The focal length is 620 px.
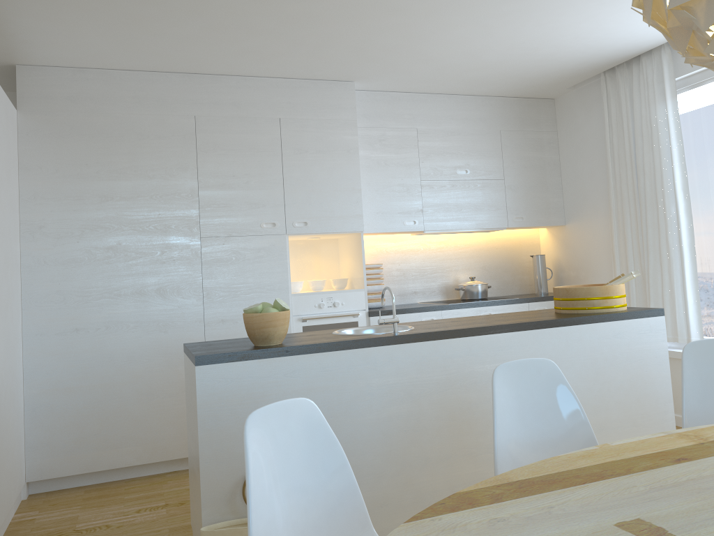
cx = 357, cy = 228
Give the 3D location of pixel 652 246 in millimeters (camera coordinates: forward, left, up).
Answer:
(4468, -2143, -123)

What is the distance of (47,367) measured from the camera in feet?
12.6

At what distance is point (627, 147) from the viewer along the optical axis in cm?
471

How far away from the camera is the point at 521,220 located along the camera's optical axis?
5385 mm

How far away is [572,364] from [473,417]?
0.60 meters

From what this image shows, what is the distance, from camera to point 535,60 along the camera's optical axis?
4.51 m

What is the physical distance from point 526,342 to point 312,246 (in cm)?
249

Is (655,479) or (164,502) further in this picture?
(164,502)

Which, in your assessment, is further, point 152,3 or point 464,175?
point 464,175

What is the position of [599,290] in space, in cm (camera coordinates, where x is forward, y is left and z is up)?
(324, -127, -32)

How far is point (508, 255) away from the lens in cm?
574

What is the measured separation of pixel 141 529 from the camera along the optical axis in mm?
3164

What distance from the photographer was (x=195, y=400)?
2.46 m

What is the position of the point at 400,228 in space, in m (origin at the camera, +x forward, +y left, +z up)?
(4.97, -0.35, 0.00)

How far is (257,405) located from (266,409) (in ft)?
3.01

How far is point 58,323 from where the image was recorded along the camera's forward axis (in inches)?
153

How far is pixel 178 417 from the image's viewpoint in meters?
4.08

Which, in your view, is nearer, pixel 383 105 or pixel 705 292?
pixel 705 292

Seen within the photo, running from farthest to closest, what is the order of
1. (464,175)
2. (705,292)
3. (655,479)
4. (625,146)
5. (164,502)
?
1. (464,175)
2. (625,146)
3. (705,292)
4. (164,502)
5. (655,479)

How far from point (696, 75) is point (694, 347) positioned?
268 cm

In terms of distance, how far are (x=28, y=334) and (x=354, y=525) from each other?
2952 mm

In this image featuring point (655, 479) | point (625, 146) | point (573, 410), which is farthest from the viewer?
point (625, 146)

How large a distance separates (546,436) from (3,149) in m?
3.16
